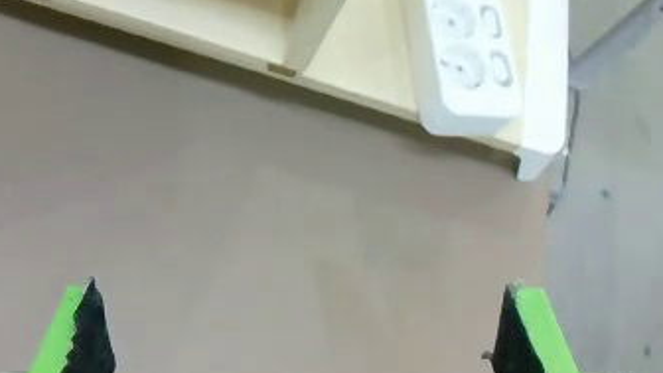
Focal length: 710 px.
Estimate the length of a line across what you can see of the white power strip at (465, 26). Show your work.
Real span ≈ 8.2 cm
Opposite edges: (406, 36), (506, 20)
Span in pixels = sqrt((506 - 406)^2 + (36 - 20)^2) = 101 px
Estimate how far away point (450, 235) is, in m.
0.562
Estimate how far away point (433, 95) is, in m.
0.518
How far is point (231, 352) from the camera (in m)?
0.492
